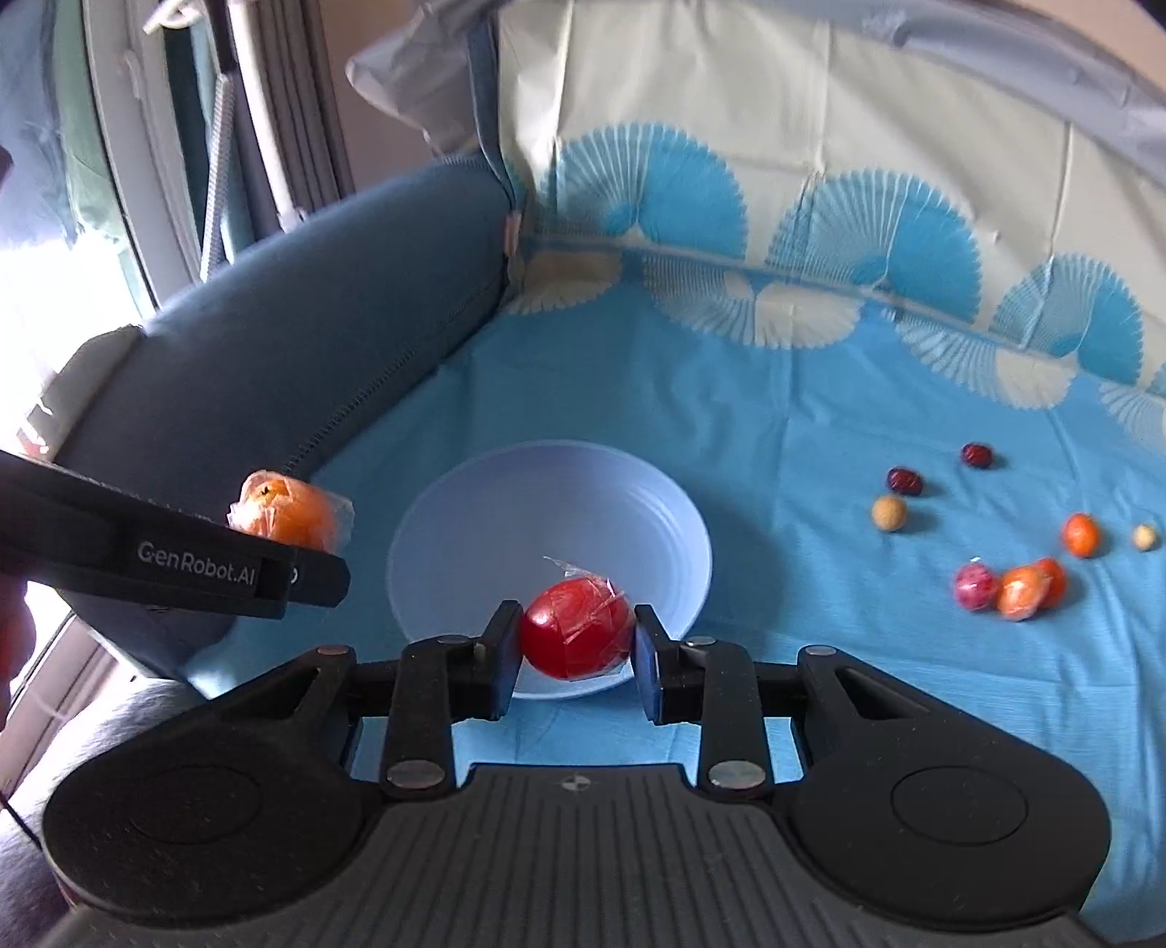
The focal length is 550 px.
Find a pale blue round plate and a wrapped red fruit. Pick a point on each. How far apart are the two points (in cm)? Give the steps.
Pale blue round plate: pixel (452, 540), depth ≈ 35.1 cm
Wrapped red fruit: pixel (578, 628), depth ≈ 12.8 cm
Difference in the image plane ≈ 8.2 cm
Depth difference = 35.1 − 12.8 = 22.3 cm
Distance = √(difference in the image plane² + depth difference²) = √(8.2² + 22.3²) = 23.8 cm
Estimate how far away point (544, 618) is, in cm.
13.1
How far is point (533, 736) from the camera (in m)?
0.265
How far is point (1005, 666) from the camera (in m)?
0.258
